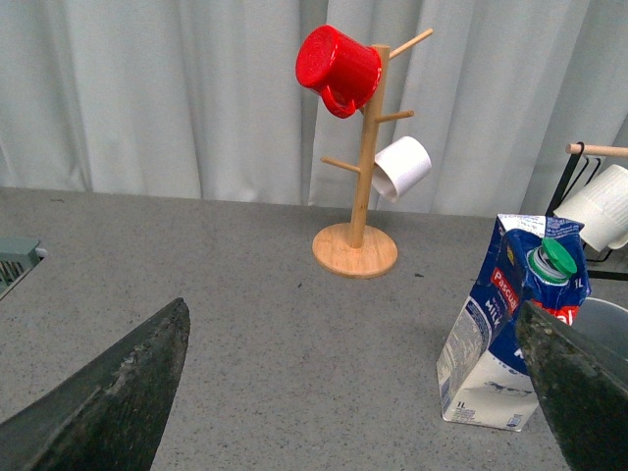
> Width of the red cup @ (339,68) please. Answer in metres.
0.094
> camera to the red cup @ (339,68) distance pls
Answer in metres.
0.402
